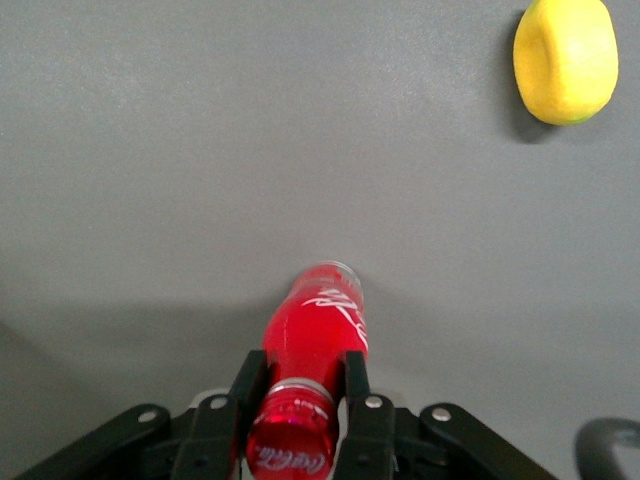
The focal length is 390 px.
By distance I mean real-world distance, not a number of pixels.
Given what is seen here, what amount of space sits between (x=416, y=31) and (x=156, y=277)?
0.859 ft

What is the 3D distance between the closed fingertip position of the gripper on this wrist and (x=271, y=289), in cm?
14.5

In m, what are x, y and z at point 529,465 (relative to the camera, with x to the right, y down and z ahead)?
(0.044, 0.048, 0.082)

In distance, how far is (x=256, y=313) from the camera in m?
0.30

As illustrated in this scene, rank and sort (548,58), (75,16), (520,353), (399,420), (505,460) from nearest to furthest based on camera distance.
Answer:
1. (505,460)
2. (399,420)
3. (548,58)
4. (75,16)
5. (520,353)

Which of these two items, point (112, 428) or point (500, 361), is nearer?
point (112, 428)

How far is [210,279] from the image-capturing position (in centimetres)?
29.4

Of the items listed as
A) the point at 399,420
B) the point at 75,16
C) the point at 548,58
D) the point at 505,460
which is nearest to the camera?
the point at 505,460

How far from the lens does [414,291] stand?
0.30m

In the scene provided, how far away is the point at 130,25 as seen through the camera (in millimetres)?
267

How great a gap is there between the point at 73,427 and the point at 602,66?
1.498 ft

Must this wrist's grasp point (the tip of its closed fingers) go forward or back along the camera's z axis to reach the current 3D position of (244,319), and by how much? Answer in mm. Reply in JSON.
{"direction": "forward", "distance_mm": 144}

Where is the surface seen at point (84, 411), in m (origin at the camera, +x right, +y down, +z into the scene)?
(-0.194, 0.138, 0.307)

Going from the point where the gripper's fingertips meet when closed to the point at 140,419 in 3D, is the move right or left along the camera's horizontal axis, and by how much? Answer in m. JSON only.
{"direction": "left", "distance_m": 0.040}

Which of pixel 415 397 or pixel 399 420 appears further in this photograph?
pixel 415 397

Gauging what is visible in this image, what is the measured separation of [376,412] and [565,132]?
0.27 metres

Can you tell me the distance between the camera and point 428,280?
0.972 feet

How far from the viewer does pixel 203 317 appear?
0.30 metres

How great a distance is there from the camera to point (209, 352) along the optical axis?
11.89 inches

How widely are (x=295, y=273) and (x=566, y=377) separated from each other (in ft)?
0.77

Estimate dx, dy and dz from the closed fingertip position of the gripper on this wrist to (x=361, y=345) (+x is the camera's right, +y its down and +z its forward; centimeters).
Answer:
(2.6, -0.6, 2.0)

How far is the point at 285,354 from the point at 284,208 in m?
0.15

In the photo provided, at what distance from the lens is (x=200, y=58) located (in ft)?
0.89

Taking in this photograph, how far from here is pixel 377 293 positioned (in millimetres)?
297

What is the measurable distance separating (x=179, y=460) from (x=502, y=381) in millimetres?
294

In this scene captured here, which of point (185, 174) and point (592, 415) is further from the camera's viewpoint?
point (592, 415)

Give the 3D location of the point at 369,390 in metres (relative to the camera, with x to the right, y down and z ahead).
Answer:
(0.014, 0.046, 0.117)
